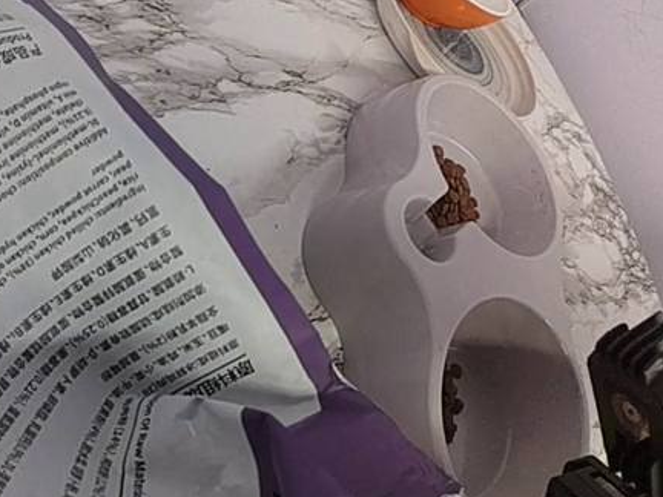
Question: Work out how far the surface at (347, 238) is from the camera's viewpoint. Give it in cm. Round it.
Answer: 25cm.

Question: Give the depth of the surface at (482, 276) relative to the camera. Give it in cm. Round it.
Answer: 26cm.

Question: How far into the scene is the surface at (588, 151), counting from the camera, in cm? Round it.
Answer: 55cm.

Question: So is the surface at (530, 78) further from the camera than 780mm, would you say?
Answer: No.

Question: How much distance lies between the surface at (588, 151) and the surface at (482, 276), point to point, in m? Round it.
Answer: 0.39m.

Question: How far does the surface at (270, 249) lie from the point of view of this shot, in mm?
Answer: 256mm.

